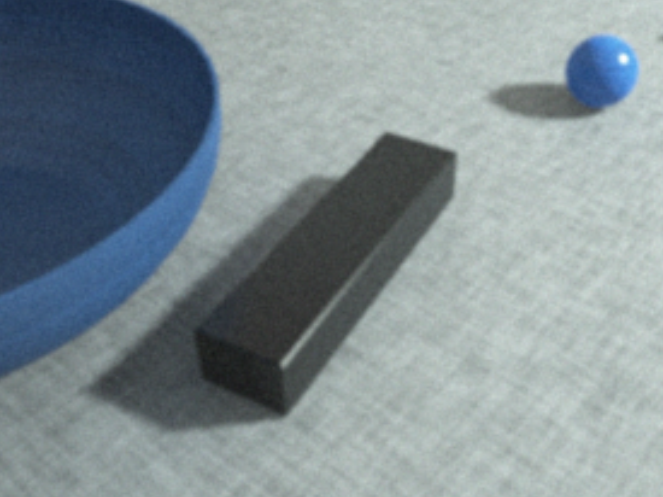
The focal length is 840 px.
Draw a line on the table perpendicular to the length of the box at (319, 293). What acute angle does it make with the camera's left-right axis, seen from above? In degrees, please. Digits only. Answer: 32
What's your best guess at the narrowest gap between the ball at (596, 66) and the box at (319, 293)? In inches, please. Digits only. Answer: 3
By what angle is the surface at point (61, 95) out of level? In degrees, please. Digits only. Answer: 43
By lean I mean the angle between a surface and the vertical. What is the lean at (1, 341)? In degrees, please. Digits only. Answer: 12
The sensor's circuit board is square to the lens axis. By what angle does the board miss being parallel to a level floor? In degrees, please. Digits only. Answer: 49
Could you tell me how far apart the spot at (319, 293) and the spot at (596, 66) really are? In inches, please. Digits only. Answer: 6
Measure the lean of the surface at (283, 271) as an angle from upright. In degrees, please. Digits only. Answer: 90
